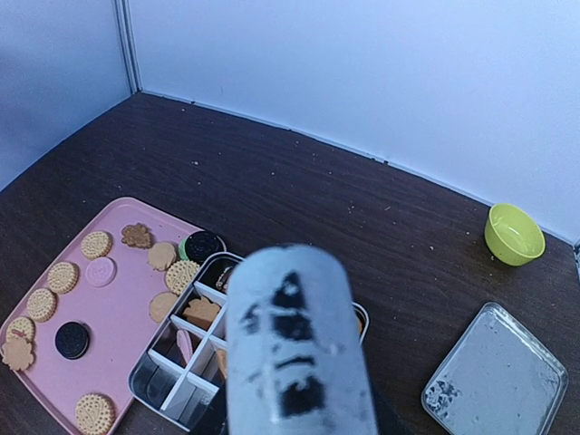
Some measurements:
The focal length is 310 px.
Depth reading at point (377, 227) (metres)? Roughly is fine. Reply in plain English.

Around 0.45 metres.

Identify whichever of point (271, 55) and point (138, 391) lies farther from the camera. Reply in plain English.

Point (271, 55) is further.

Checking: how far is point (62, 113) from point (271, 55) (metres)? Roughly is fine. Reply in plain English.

~0.52 metres

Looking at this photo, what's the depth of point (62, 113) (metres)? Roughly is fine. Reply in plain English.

About 0.57 metres from the camera.

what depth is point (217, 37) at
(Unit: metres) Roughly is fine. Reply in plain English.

It's roughly 0.56 metres from the lens.

